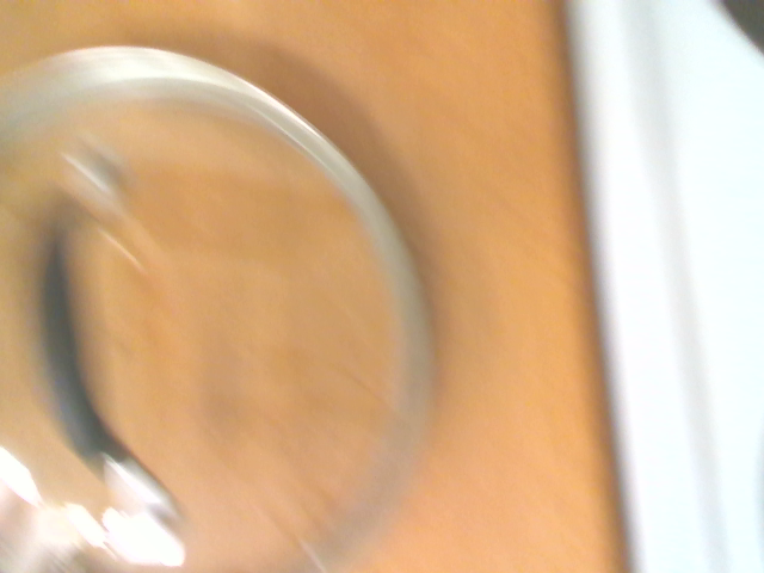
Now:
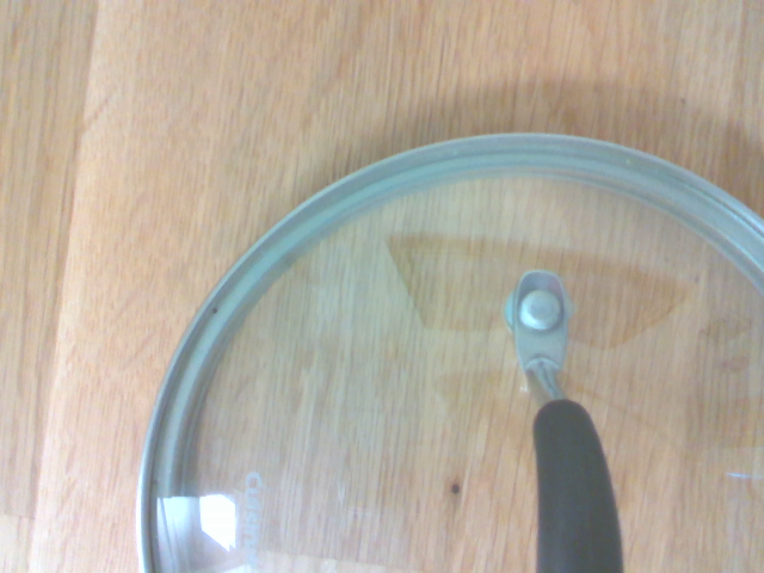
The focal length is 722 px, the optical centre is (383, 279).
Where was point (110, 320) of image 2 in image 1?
out of view
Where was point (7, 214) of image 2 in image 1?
out of view
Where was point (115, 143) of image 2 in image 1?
out of view
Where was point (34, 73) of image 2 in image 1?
out of view
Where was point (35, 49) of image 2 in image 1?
out of view
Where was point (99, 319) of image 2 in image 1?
out of view
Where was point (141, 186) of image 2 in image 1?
out of view
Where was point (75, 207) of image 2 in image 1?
out of view
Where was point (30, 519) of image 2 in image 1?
out of view
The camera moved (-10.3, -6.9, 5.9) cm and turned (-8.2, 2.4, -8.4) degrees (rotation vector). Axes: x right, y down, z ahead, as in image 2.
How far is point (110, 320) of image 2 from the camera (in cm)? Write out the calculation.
Match in image 1: out of view, so can't triangulate
Depth ≈ 17.9 cm
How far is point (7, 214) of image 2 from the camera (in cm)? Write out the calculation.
Match in image 1: out of view, so can't triangulate
Depth ≈ 17.8 cm
